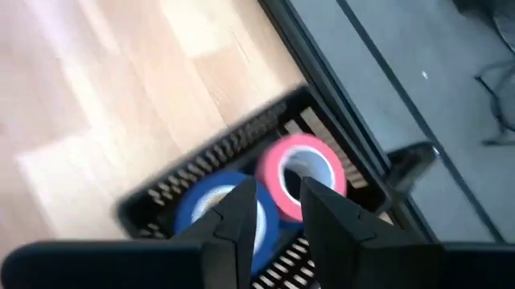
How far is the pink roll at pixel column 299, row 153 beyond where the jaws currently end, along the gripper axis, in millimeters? 72 mm
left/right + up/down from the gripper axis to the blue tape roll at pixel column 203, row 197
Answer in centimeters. 4.2 cm left, 2.7 cm down
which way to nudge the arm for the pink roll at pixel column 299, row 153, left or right right
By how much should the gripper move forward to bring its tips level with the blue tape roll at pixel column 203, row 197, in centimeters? 3.6 cm
